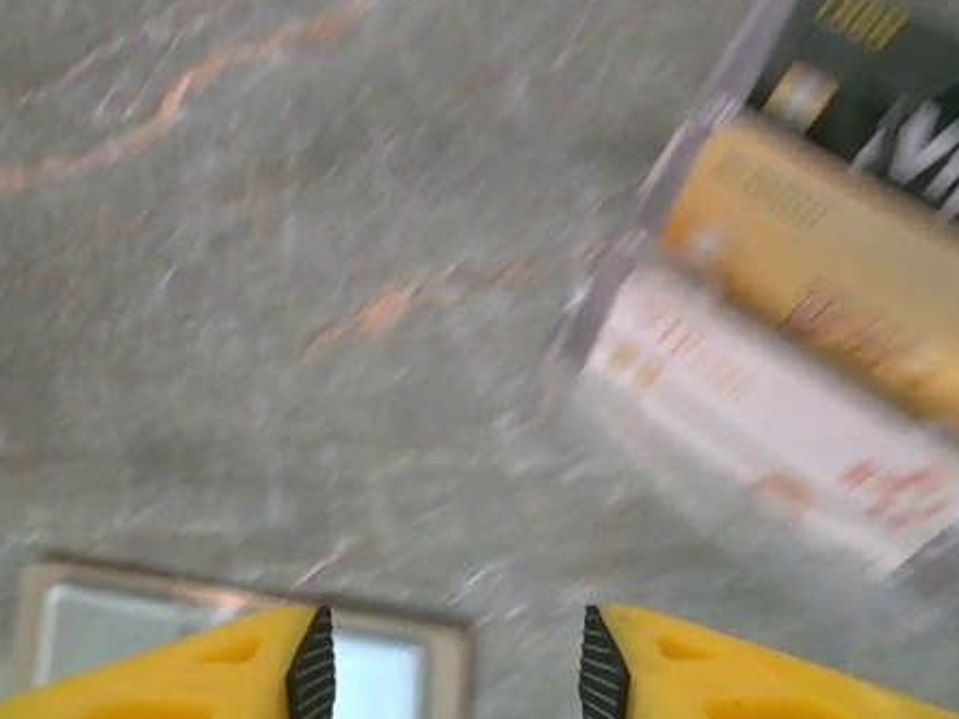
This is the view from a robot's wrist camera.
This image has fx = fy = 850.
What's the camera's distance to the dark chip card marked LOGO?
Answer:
17.2 cm or so.
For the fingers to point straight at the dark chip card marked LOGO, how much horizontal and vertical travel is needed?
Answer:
10.1 cm right and 2.7 cm up in the gripper frame.
